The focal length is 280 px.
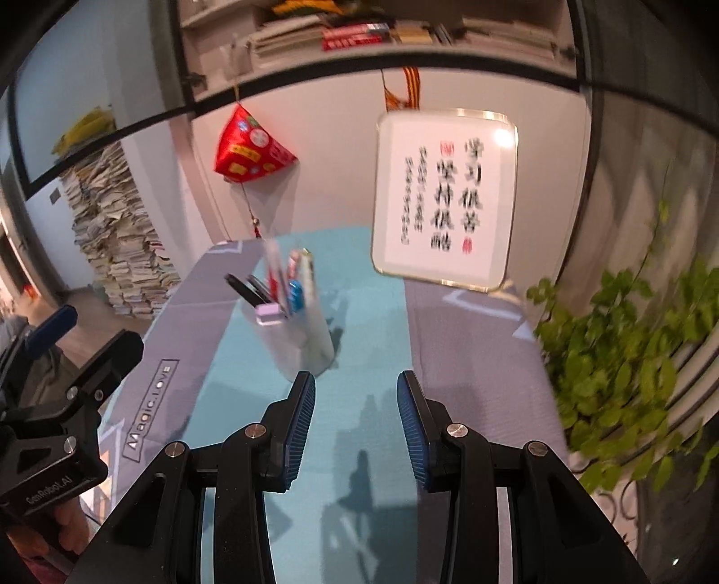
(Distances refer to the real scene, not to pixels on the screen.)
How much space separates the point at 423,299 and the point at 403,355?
0.303ft

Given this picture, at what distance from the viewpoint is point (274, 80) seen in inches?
18.92

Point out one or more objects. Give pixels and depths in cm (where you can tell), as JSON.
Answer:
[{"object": "leafy green plant", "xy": [629, 381]}, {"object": "lilac eraser", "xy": [269, 312], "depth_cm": 23.0}, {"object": "framed calligraphy plaque", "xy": [446, 197], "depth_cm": 33.2}, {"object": "translucent pen cup", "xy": [298, 334], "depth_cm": 24.5}]

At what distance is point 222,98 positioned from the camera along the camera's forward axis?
0.51m

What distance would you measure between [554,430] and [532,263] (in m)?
0.69

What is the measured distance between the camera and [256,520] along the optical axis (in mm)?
44

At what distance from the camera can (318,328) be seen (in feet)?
0.85

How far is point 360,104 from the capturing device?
0.51m

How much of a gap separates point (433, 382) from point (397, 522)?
144 millimetres

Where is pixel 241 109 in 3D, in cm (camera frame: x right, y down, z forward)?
(-27.7, -47.0, 49.3)

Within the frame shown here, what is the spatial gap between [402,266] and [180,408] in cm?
35.4

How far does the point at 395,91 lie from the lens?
47.2 cm

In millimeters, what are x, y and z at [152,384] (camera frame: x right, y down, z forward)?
(-289, 110, 302)

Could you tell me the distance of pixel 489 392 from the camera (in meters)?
0.25

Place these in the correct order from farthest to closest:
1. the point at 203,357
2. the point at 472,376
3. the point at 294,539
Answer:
the point at 203,357 → the point at 472,376 → the point at 294,539

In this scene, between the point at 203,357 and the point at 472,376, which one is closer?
the point at 472,376

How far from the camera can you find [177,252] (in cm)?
78.7

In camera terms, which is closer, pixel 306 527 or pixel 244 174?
pixel 306 527
